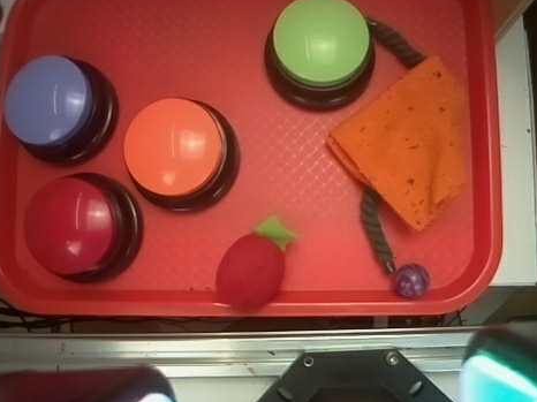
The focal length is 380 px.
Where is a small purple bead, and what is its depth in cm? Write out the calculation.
Position in the image: (411, 279)
Edges: (393, 281), (429, 281)
Apparent span = 429 − 393 = 36 px
Physical span ≈ 2.6 cm
Distance from the camera = focal length × physical span ÷ apparent span = 380 × 2.6 ÷ 36 = 27.4 cm
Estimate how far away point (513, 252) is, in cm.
30.4
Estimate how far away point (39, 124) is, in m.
0.260
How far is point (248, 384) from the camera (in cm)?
27.9
